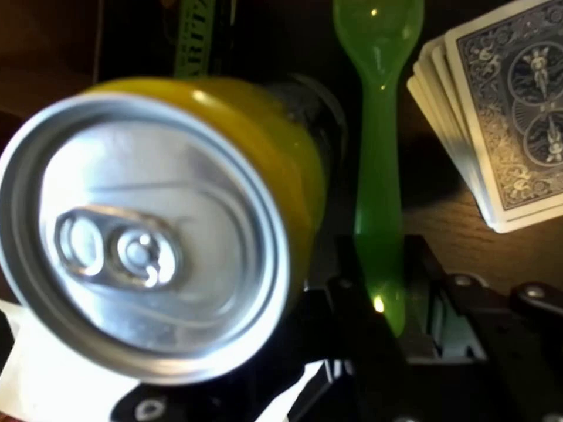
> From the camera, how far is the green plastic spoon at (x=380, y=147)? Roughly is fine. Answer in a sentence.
In this image, the depth of the green plastic spoon at (x=380, y=147) is roughly 16 centimeters.
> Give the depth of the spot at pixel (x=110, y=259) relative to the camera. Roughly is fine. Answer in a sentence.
The spot at pixel (x=110, y=259) has a depth from the camera of 8 centimeters.
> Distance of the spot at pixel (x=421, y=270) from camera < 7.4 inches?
yep
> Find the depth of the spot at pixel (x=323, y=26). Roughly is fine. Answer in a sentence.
From the lens, the spot at pixel (x=323, y=26) is about 19 centimeters away.
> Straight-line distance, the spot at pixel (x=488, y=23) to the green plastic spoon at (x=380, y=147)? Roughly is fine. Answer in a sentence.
A straight line from the spot at pixel (x=488, y=23) to the green plastic spoon at (x=380, y=147) would be 7 centimeters long.
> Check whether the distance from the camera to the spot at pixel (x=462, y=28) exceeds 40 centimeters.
nope
